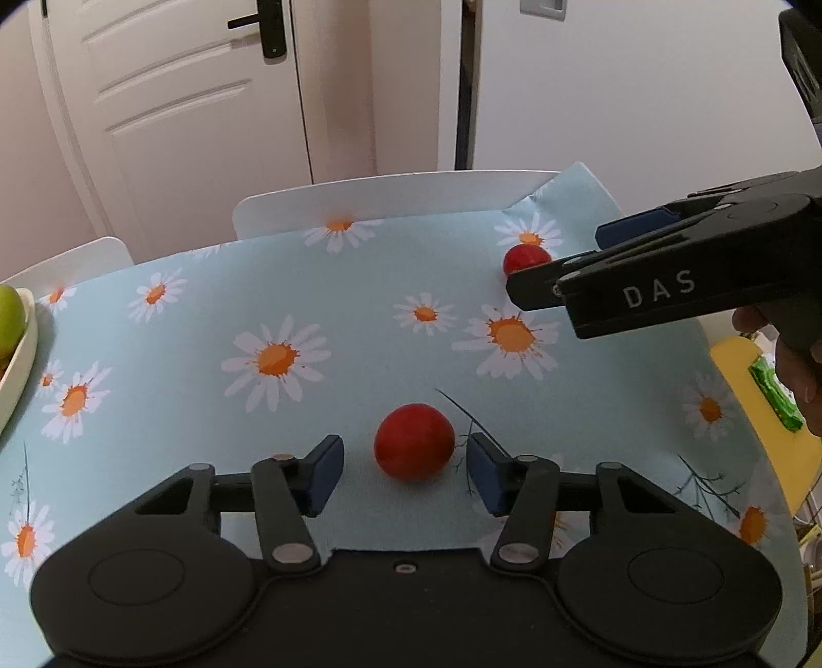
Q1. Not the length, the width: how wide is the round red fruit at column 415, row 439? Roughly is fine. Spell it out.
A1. thirty-three millimetres

